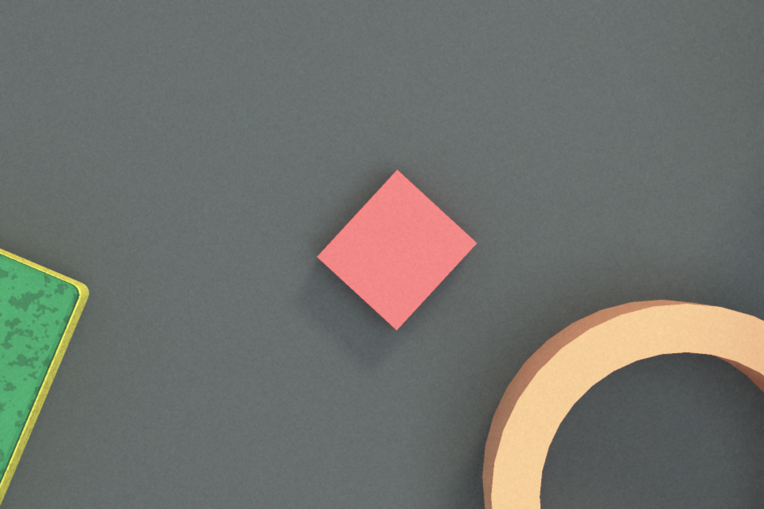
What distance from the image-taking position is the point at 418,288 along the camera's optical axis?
57.1 centimetres

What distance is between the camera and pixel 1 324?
0.562 m

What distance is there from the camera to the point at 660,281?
587mm

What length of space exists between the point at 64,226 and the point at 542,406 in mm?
148

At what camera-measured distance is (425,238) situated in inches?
22.50

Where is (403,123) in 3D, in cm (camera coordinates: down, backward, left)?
(-3.7, -58.7, -0.6)

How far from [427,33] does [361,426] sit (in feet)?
0.372

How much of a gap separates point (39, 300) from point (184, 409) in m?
0.055

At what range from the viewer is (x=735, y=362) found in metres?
0.550

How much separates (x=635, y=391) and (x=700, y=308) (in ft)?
0.181

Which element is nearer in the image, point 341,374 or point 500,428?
point 500,428

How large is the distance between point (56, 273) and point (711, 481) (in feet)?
0.637

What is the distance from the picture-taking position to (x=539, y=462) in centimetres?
53.9

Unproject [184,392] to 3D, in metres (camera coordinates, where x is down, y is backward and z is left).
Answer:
(0.039, -0.587, 0.056)

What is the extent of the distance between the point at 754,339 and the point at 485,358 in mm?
83

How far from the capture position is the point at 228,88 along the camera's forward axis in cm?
58.7

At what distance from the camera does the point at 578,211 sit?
58.7 cm

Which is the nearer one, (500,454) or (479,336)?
(500,454)

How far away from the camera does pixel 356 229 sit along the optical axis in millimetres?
571

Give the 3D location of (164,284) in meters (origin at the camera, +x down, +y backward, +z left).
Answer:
(0.008, -0.587, 0.062)
